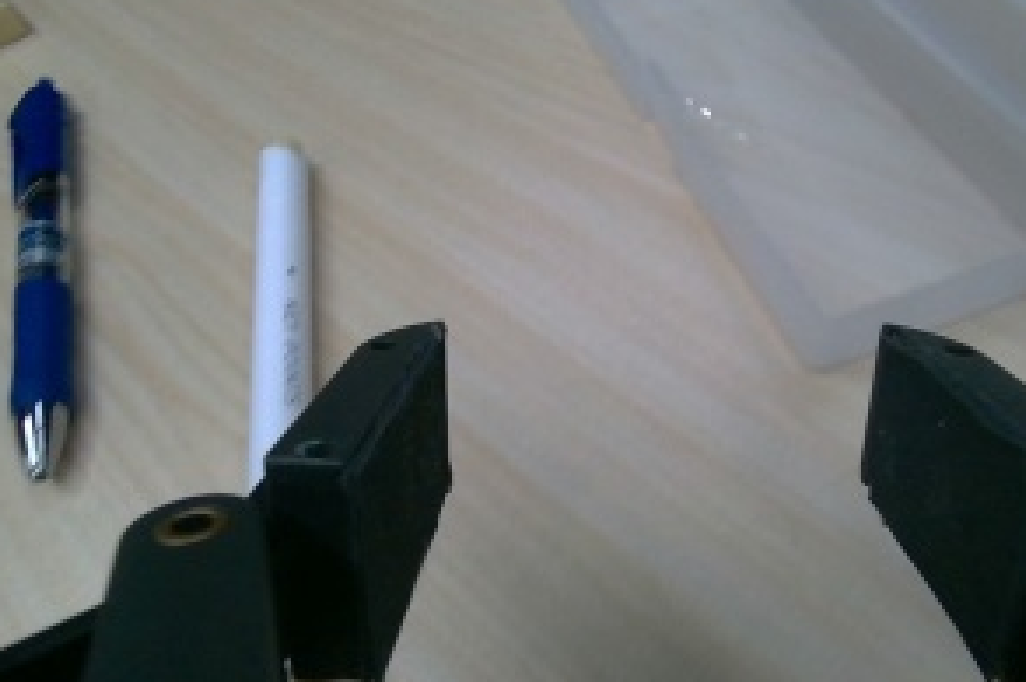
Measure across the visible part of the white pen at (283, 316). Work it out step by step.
Real span ≈ 1.2 cm
Opposite edges: (255, 316), (311, 317)
Span in the image = √((311 - 255)² + (317 - 316)²) = 56 px
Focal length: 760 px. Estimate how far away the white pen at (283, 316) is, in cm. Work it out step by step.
Distance from the camera = focal length · real span / span in the image = 760 · 1.2 / 56 = 16.3 cm
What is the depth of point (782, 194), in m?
0.196
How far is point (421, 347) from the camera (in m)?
0.091
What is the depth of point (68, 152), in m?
0.229
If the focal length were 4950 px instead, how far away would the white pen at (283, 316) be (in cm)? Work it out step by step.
Distance from the camera = focal length · real span / span in the image = 4950 · 1.2 / 56 = 106.1 cm
